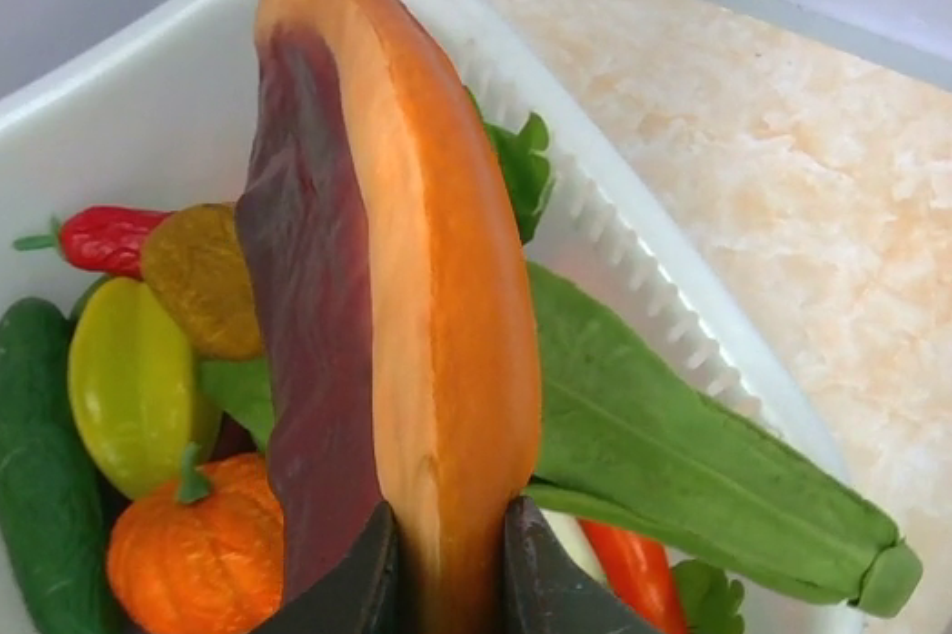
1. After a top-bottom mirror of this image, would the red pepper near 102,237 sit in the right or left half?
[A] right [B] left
B
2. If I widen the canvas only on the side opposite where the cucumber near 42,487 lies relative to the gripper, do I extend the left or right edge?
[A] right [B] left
A
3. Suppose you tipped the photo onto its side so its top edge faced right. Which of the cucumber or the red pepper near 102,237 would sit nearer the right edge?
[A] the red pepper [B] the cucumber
A
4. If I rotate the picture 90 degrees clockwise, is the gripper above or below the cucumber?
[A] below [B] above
A
